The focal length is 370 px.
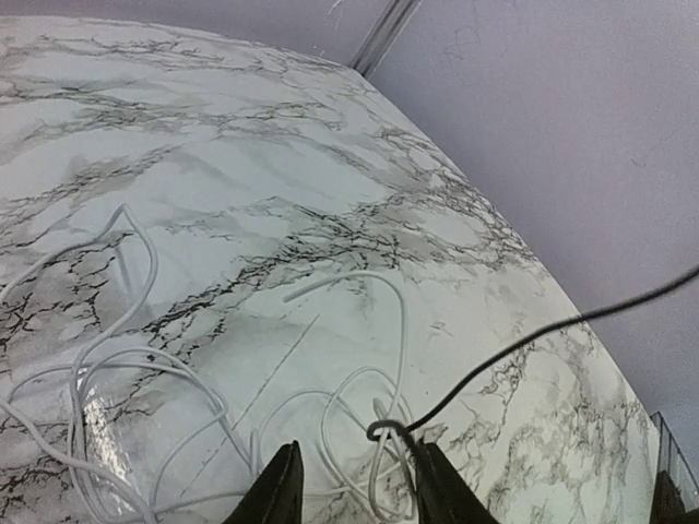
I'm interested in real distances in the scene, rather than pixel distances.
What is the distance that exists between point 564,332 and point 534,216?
19.2 centimetres

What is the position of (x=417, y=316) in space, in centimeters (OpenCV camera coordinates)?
(3.7, 2.8, 21.9)

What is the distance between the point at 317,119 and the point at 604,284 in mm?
396

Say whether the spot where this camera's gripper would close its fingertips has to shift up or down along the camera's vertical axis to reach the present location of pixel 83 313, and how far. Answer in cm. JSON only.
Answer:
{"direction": "up", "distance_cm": 3.6}

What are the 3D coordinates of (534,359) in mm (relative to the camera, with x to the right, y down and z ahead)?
(138, 70, 257)

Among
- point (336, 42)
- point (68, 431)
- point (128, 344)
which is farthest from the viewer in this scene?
point (336, 42)

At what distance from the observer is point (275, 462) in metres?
0.079

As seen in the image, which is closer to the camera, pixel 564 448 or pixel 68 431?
pixel 68 431

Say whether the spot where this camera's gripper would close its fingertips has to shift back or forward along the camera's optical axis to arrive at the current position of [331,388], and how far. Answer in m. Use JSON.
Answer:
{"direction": "forward", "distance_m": 0.064}

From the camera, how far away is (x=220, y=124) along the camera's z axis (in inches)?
9.68

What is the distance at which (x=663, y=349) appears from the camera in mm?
349

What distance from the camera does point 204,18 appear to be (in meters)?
0.379

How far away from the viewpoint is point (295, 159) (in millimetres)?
265

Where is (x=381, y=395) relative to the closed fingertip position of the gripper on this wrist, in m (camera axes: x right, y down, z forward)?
(0.011, 0.007, 0.074)

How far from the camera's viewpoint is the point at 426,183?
0.363m

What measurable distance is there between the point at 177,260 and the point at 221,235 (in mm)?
30

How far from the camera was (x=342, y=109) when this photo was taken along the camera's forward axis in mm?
388

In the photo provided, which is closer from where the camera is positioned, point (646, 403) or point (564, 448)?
point (564, 448)

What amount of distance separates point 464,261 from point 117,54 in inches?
14.15

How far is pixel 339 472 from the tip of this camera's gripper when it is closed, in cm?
4.7

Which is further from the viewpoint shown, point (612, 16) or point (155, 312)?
point (612, 16)

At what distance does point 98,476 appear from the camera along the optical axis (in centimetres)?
8.5

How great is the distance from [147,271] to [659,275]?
0.505 metres

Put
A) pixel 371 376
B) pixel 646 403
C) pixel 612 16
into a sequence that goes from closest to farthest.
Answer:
pixel 371 376, pixel 612 16, pixel 646 403

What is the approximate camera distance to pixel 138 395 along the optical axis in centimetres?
11.1

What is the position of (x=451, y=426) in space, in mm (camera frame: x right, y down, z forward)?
(49, 81, 175)

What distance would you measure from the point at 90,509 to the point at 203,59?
0.378m
